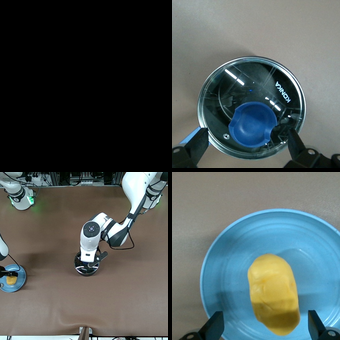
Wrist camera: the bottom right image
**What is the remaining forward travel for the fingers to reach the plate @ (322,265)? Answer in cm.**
2.1 cm along the approach axis.

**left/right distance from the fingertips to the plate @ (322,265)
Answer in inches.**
Just about 2.8 in right.

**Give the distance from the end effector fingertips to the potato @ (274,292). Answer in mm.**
41 mm, roughly.

